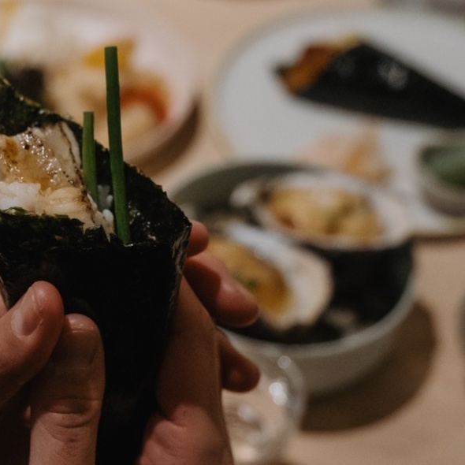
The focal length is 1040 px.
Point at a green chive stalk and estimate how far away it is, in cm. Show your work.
Location: (117, 143)
Edge pixels: (109, 47), (123, 241)
Span in the image = √((123 - 109)² + (241 - 47)²) = 195 px
Physical span ≈ 5.3 cm
Distance = focal length × physical span / span in the image = 1040 × 5.3 / 195 = 28.3 cm
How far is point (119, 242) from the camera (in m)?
0.283
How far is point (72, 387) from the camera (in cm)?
29.2
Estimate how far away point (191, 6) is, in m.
0.741
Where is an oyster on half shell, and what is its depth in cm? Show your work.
Location: (326, 210)
Edge pixels: (232, 194), (410, 225)
Span in the image = √((410 - 232)² + (225 - 194)²) = 181 px
Physical span ≈ 9.2 cm
Distance = focal length × physical span / span in the image = 1040 × 9.2 / 181 = 52.9 cm
